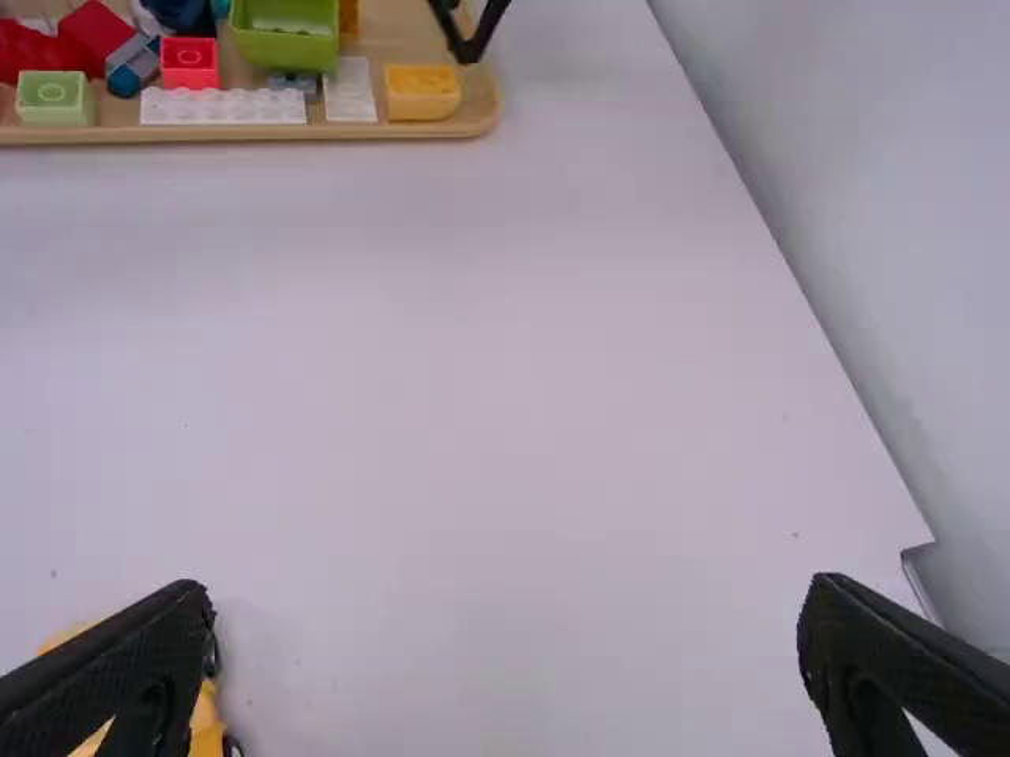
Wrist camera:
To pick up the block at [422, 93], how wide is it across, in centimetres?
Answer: Around 4.9 centimetres, I'd say.
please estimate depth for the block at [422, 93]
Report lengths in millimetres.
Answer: Estimated at 410 millimetres.
